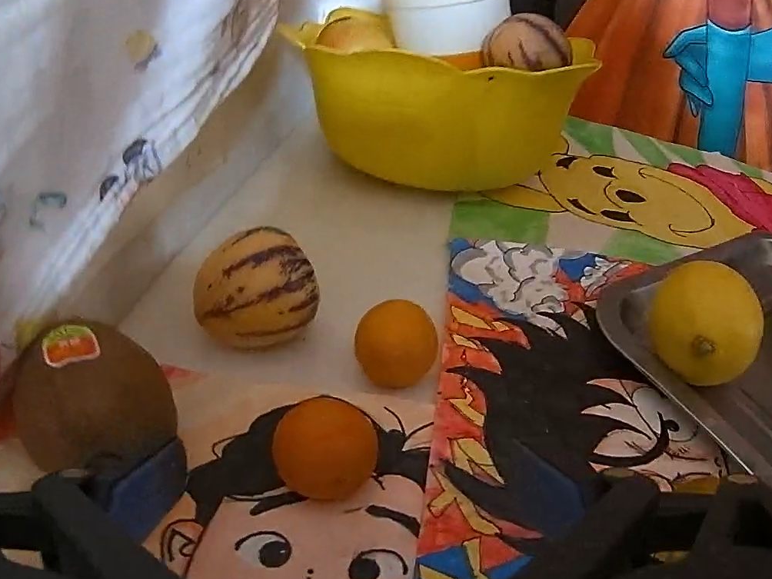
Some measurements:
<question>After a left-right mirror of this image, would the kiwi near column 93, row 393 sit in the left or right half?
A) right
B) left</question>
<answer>A</answer>
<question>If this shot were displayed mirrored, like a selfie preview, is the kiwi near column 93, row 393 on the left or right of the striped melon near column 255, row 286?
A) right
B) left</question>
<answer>A</answer>
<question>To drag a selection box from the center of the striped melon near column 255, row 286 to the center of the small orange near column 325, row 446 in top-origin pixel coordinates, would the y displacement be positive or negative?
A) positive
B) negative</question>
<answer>A</answer>
